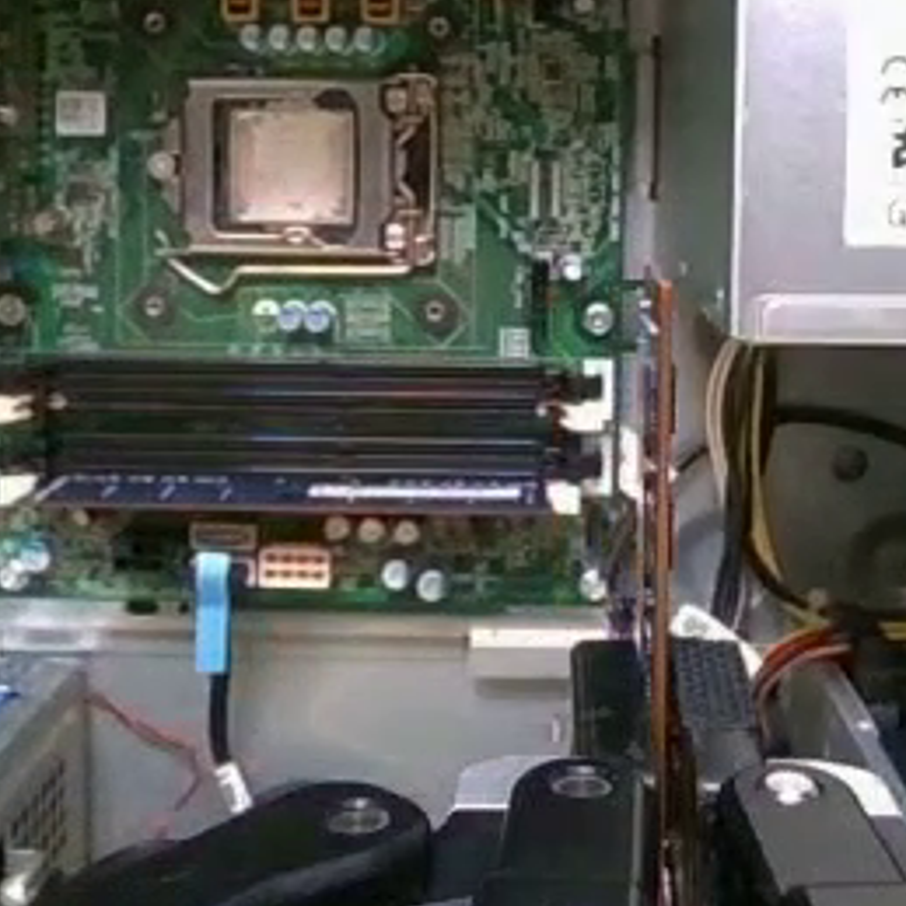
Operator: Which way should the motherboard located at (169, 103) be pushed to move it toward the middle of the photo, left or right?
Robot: right
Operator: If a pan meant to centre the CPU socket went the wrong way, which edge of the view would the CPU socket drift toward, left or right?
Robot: left
